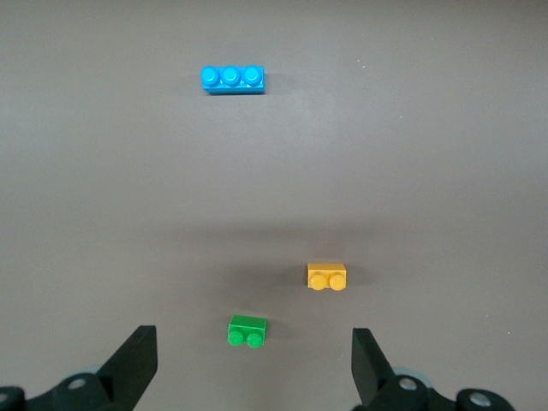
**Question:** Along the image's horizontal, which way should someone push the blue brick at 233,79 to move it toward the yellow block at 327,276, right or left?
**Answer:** Right.

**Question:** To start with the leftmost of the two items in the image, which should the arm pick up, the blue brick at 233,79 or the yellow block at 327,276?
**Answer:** The blue brick.

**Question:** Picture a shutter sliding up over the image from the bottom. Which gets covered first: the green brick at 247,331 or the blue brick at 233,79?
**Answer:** The green brick.

